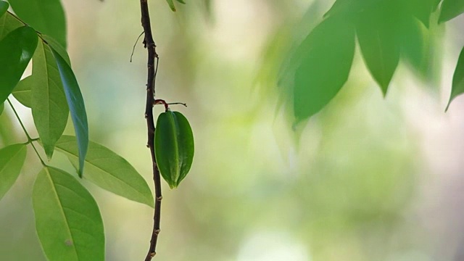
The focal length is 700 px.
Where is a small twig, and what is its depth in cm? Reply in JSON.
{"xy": [26, 133], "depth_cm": 44.6}
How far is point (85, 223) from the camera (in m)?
0.424
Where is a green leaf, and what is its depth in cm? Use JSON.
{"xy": [75, 107], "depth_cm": 35.6}
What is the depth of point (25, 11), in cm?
36.3
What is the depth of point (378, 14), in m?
0.350
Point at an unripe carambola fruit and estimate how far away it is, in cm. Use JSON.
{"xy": [173, 146], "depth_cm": 41.9}
